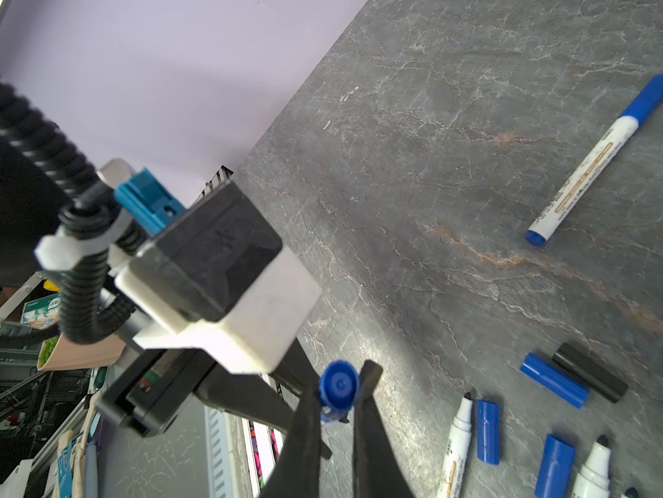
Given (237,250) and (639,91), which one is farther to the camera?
(639,91)

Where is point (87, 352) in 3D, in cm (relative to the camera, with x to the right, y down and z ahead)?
(-49.5, 19.6, 57.6)

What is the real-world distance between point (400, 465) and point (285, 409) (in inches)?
5.45

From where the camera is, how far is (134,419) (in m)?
0.122

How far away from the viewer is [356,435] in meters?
0.070

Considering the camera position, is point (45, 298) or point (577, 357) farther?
point (45, 298)

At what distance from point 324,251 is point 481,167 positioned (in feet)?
0.634

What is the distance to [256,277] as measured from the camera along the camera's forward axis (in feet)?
0.257

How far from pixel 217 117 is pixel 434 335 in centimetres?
56.7

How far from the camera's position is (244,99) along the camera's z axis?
565 millimetres

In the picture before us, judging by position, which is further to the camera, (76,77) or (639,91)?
(76,77)

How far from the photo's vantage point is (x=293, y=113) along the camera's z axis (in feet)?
1.742

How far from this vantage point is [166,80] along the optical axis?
50.6cm

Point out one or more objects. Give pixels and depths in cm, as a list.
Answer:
- capped pen [603,159]: 19.6 cm

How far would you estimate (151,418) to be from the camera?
12.0 centimetres

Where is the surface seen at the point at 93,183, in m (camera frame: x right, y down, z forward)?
(-0.066, -0.017, 0.077)

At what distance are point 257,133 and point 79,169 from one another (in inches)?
23.30

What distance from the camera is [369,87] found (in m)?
0.410
